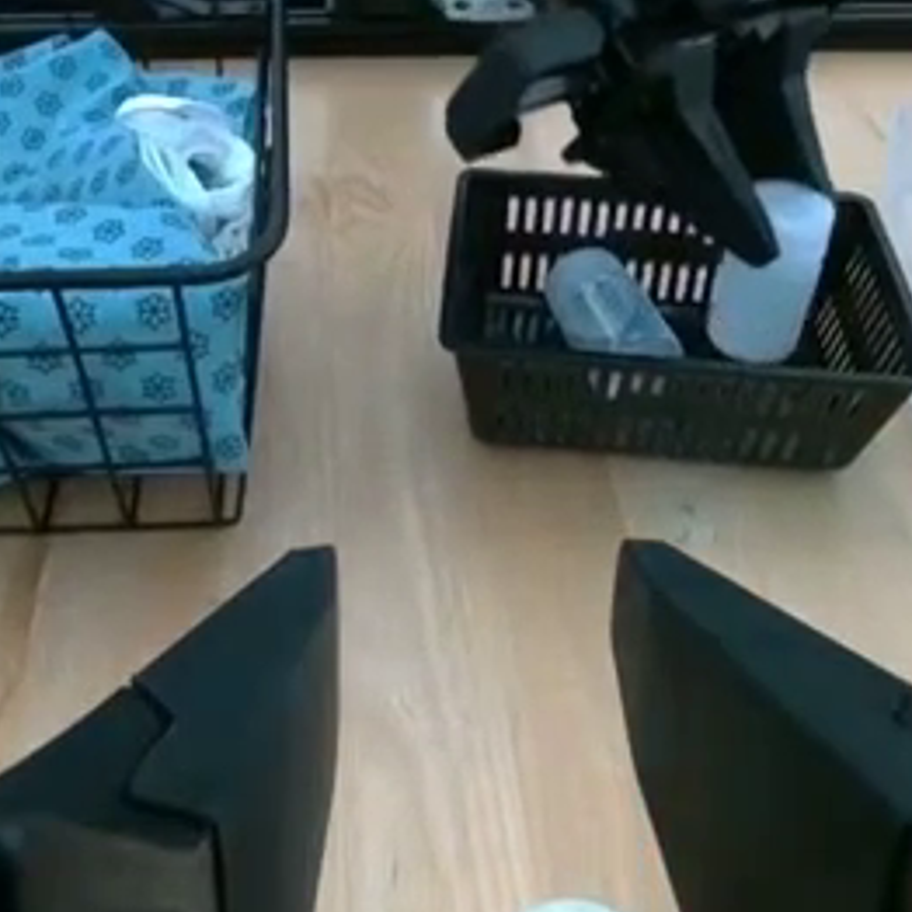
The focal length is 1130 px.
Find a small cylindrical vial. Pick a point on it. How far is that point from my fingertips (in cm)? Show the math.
Where the fingertips would meet: pixel (474, 589), depth ≈ 10.9 cm
Small cylindrical vial: pixel (764, 297), depth ≈ 38.4 cm
Ahead = object depth − fingertip depth = 38.4 − 10.9 = 27.5 cm
Right of the fingertips ≈ 12.5 cm
Down from the fingertips ≈ -5.2 cm
Straight-line distance = √(ahead² + right² + down²) = √(27.5² + 12.5² + (-5.2)²) = 30.7 cm
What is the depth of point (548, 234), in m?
0.436
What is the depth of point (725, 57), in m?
0.395
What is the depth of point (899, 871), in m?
0.059
